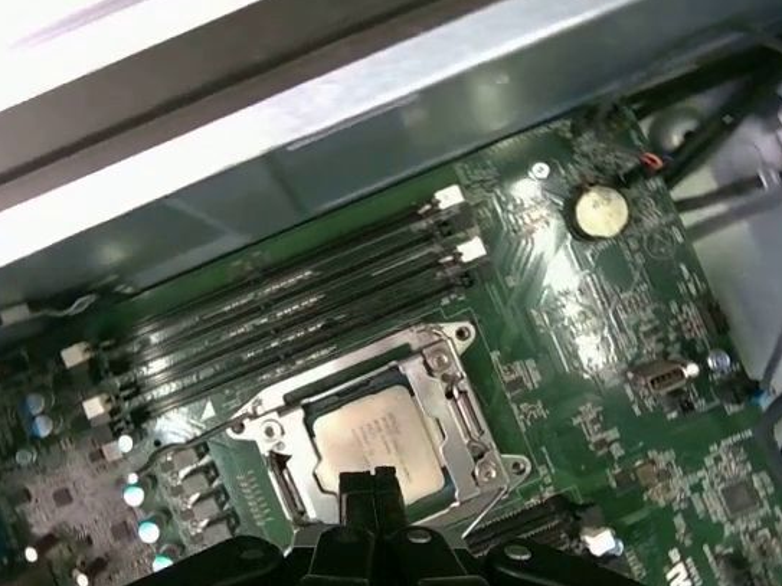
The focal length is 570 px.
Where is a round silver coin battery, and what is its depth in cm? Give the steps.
Pixel: (595, 210)
Edges: (571, 212), (630, 212)
Apparent span = 630 - 571 = 59 px
True span: about 2.2 cm
Distance from the camera = focal length * true span / apparent span = 570 * 2.2 / 59 = 21.3 cm
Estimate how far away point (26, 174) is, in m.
0.07
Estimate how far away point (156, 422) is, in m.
0.22
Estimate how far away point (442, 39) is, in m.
0.07
